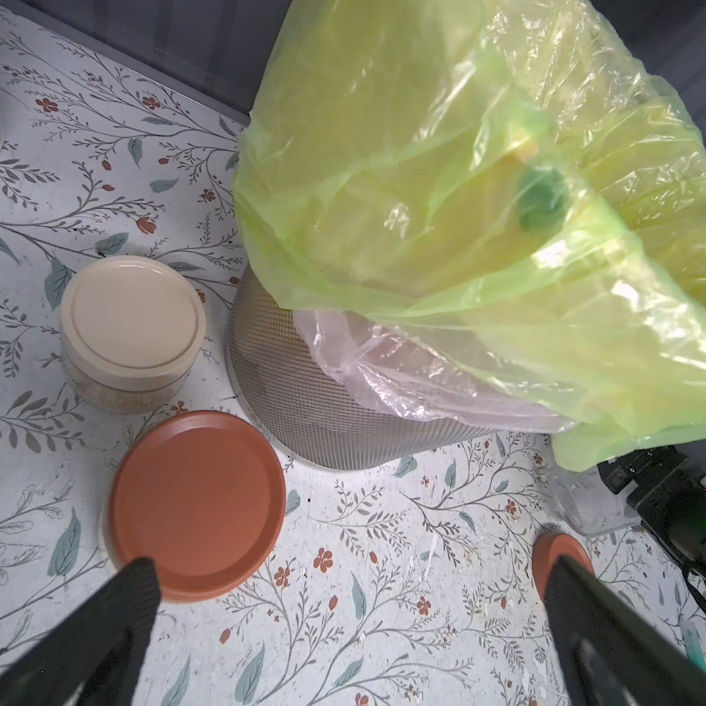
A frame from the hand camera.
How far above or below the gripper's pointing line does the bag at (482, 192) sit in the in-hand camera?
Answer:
I'd say 0.076 meters up.
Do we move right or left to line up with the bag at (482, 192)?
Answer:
Right!
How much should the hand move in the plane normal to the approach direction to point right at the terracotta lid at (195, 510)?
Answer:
The gripper should go 0.071 meters to the left and 0.055 meters down.
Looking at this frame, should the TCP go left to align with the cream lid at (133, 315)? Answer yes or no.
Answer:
Yes
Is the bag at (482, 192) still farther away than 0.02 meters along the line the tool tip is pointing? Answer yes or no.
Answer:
Yes
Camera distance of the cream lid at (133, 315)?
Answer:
0.239 meters.
